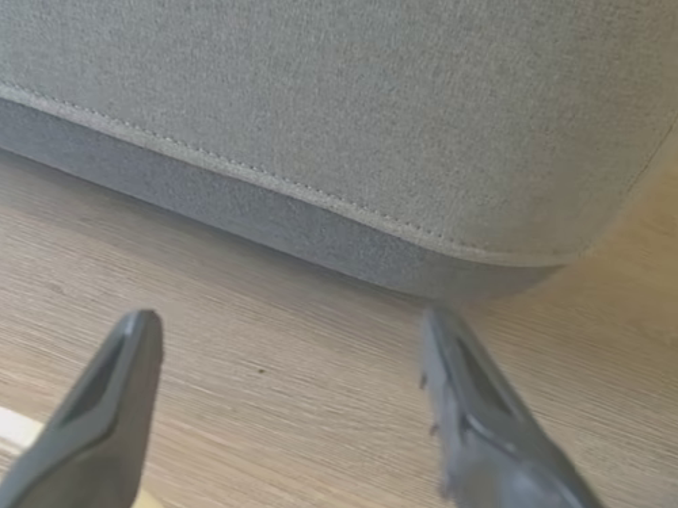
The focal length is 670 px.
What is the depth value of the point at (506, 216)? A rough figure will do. Approx. 34 centimetres
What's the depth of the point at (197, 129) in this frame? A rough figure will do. Approx. 35 centimetres
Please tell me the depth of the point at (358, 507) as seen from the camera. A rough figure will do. Approx. 37 centimetres
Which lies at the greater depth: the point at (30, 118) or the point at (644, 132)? The point at (30, 118)
